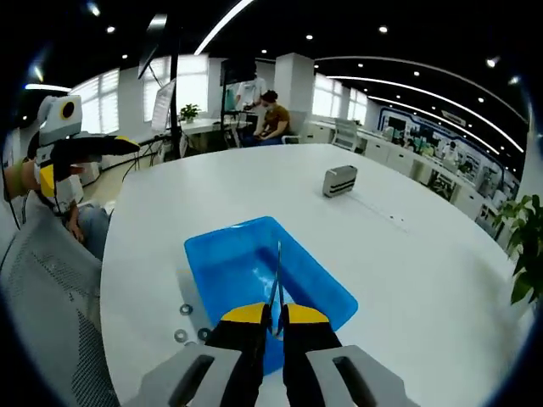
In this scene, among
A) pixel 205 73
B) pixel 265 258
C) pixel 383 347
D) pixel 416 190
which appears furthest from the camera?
pixel 205 73

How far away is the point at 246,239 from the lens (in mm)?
239

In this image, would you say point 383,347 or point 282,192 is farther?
point 282,192

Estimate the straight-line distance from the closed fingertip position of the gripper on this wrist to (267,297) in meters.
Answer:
0.078

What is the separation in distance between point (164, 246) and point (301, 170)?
0.461 m

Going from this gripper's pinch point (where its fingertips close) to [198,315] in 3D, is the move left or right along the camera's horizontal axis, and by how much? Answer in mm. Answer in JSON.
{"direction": "left", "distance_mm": 88}

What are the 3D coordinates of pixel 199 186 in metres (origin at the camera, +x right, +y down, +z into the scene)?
(-0.189, -0.079, 0.427)

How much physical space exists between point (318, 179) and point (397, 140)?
5.174m

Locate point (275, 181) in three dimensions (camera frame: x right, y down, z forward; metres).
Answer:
(0.004, -0.094, 0.474)

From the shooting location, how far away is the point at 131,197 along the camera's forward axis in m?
0.365

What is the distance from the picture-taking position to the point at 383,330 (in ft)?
0.511

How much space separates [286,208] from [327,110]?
17.602 ft

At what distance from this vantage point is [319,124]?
2.777 metres

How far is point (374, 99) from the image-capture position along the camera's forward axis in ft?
15.140

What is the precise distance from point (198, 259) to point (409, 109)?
6.842 m

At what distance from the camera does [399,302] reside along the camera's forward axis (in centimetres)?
18.7

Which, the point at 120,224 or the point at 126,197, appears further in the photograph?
the point at 126,197

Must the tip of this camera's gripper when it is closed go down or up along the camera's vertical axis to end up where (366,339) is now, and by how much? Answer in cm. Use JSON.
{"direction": "down", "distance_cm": 7.9}

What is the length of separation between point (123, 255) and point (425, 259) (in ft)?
1.808

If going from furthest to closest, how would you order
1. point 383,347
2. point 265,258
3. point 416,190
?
point 416,190, point 265,258, point 383,347

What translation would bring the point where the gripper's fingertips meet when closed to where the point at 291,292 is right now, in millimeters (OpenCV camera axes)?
(17, 29, 77)

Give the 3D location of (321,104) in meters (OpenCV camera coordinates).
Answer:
(1.384, -3.218, 4.275)

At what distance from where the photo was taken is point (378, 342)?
0.143 metres

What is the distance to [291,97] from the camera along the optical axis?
10.000 feet

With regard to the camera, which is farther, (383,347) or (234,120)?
(234,120)

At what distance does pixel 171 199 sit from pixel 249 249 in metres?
0.247

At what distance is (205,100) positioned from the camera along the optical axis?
308.7 centimetres
